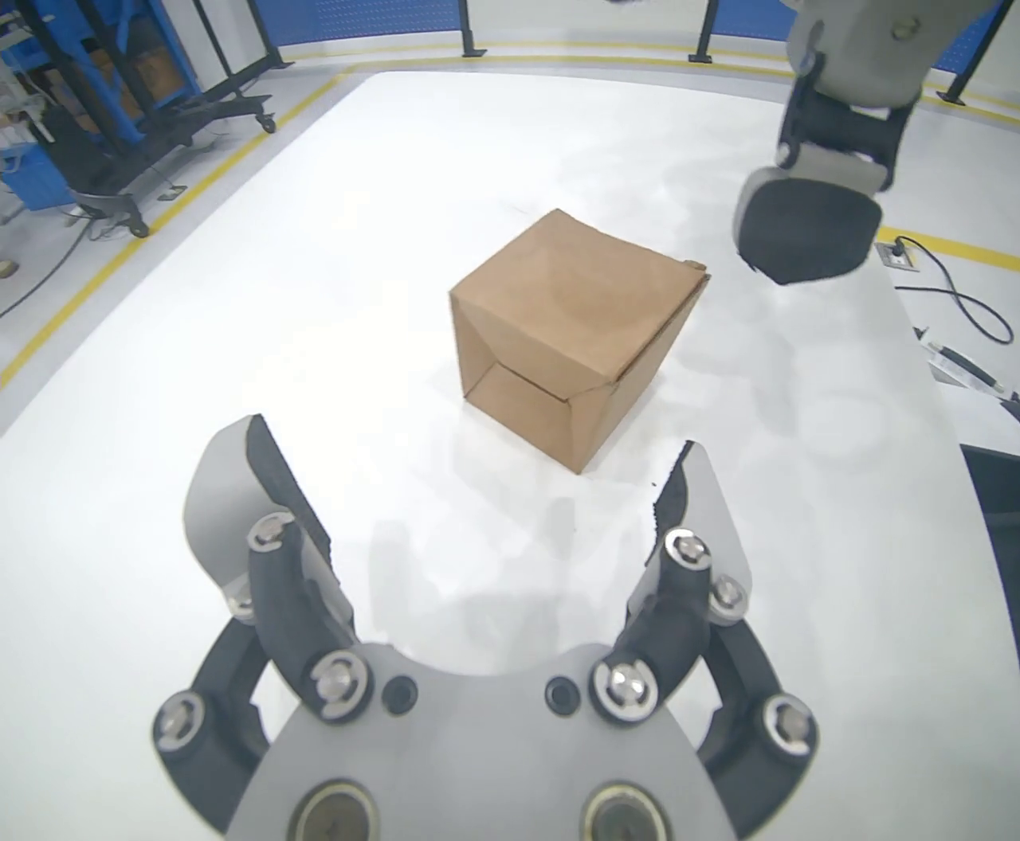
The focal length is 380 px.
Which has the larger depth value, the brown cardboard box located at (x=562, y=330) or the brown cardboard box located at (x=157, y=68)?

The brown cardboard box located at (x=157, y=68).

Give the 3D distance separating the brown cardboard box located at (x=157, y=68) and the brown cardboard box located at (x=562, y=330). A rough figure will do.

326 cm.

